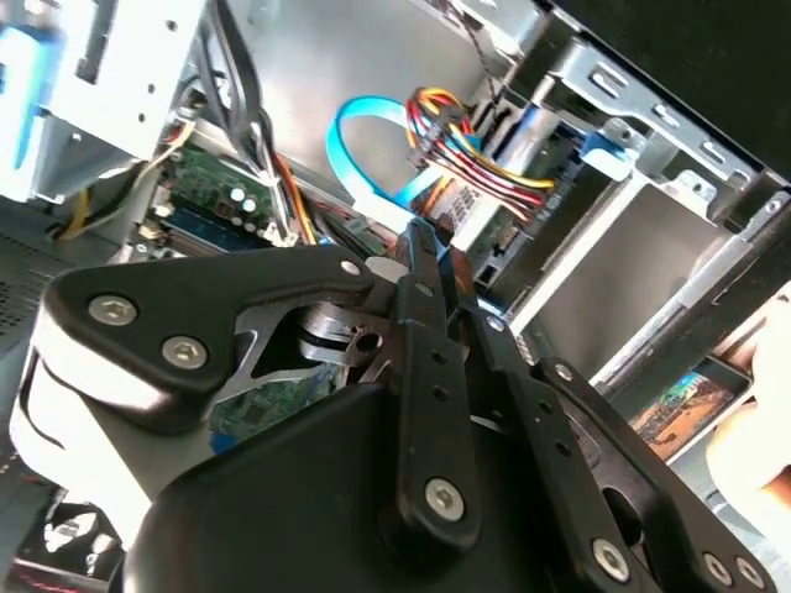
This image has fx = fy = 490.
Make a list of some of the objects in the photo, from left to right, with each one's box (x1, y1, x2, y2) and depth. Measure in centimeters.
green circuit board: [169, 147, 272, 220]; 31.5 cm
black cable bundle: [198, 0, 295, 237]; 21.7 cm
multicolored wire bundle: [405, 88, 554, 222]; 16.7 cm

